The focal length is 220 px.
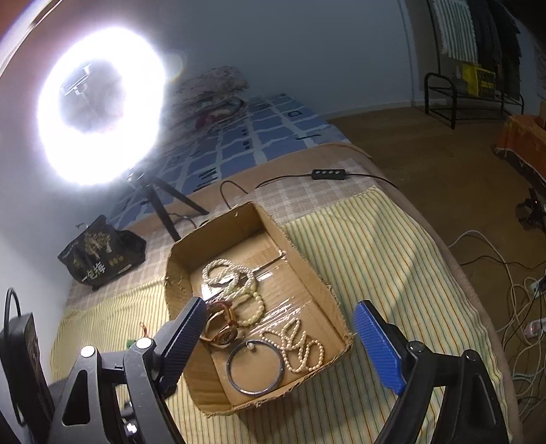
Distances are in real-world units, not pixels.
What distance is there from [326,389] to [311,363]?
0.036 metres

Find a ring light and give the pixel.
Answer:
(100, 107)

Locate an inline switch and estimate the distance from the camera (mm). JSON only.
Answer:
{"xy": [330, 174], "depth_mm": 424}

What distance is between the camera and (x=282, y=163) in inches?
20.94

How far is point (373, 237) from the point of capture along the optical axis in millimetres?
290

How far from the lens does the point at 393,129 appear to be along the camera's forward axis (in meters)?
1.218

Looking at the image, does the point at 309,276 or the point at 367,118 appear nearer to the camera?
the point at 309,276

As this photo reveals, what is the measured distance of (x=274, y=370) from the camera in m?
0.204

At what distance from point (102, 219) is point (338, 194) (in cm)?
48.4

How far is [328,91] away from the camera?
4.650 feet

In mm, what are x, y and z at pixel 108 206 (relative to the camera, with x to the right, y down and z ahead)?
(-787, -93, 822)

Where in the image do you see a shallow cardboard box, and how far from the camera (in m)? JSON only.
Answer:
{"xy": [192, 380], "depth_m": 0.174}

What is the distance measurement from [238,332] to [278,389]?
93 millimetres

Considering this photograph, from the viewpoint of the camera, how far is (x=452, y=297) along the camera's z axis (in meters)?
0.191

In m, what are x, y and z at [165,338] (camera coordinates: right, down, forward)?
(-0.048, 0.050, 0.077)

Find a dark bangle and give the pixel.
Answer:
(255, 369)

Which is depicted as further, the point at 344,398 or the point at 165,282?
the point at 165,282

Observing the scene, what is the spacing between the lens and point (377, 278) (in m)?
0.248

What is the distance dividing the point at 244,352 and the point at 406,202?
14.23 inches

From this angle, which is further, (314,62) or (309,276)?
(314,62)

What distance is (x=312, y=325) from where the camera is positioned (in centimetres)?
23.1

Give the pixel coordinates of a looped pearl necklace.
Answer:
[301, 348]

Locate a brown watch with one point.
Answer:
(220,330)
